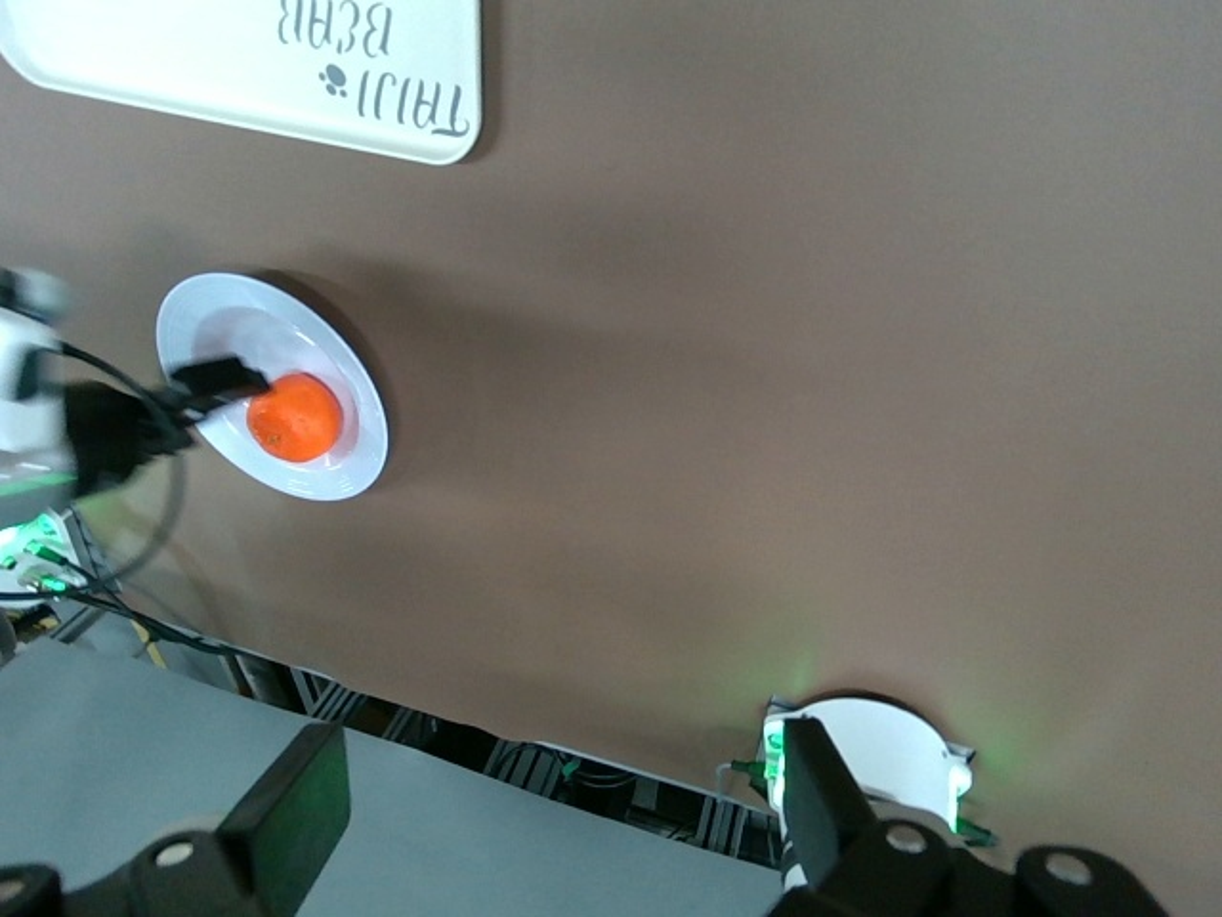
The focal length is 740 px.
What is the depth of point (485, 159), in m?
0.47
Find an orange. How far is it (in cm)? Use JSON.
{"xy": [294, 417], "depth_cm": 60.3}
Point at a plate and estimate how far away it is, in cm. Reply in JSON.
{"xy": [352, 449], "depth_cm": 63.8}
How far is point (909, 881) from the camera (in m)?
0.10
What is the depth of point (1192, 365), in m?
0.41
